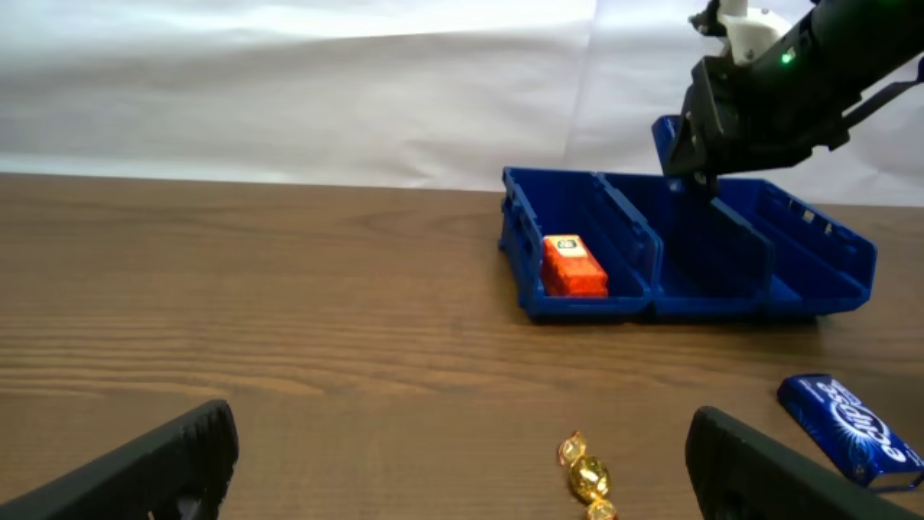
I'm trying to aim at the gold-wrapped candy at <588, 474> — tell me the sideways and up/down shift. In mm, please. 70 right, 153 down
From the fingertips, how far forward (along the gripper axis) is the orange candy at <572, 272>? In mm, please. Number only. 279
Should you shift left or right to be lined up with the orange candy at <572, 272>? right
How far is the gold-wrapped candy at <588, 474> in front of your fingers, counting only the direction they point? In mm, please. Number only. 117
